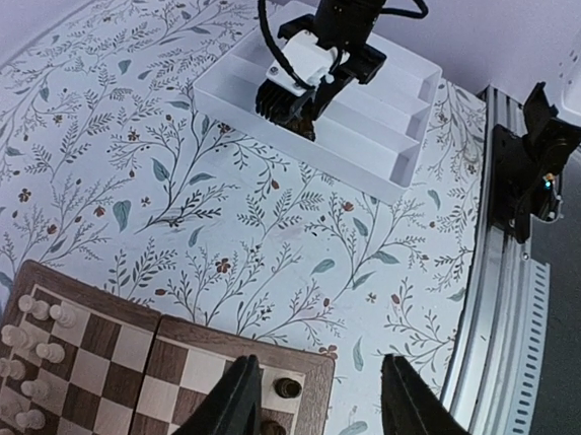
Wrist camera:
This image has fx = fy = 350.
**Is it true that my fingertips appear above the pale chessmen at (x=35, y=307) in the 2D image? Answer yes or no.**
no

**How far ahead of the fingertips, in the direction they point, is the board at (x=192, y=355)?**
3.7 in

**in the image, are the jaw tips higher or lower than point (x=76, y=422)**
higher

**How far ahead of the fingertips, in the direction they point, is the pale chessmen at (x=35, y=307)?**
3.2 in

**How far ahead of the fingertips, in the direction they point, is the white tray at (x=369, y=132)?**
13.7 in

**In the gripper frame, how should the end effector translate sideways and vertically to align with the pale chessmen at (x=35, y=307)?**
9.0 in to the left and 3.2 in down

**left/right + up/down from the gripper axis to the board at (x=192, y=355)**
3.9 in to the left and 4.8 in down

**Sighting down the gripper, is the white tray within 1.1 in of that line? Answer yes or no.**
no

